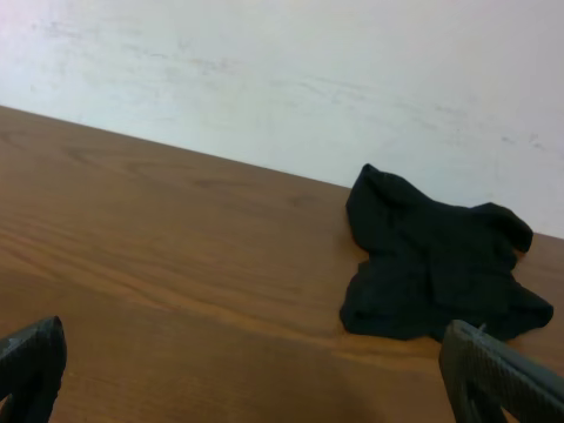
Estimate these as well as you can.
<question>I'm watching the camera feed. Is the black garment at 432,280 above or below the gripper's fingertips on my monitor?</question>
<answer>above</answer>
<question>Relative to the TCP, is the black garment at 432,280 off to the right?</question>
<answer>yes</answer>
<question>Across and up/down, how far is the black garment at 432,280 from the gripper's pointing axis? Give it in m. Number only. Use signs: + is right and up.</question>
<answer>[0.180, -0.153]</answer>
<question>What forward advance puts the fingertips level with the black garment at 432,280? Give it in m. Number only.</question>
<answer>0.249</answer>
